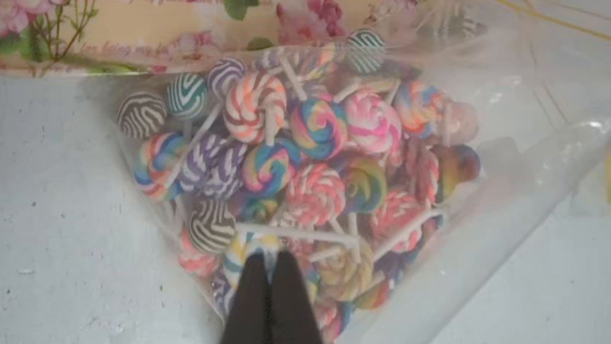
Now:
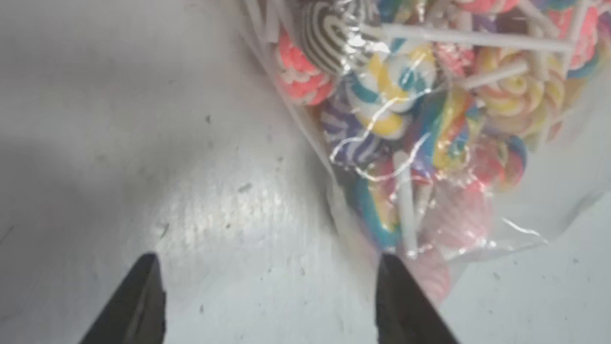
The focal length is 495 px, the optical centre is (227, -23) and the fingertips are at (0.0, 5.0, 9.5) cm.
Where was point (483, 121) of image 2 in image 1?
[317, 287]
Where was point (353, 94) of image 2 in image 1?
[225, 267]
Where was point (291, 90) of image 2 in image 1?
[188, 265]
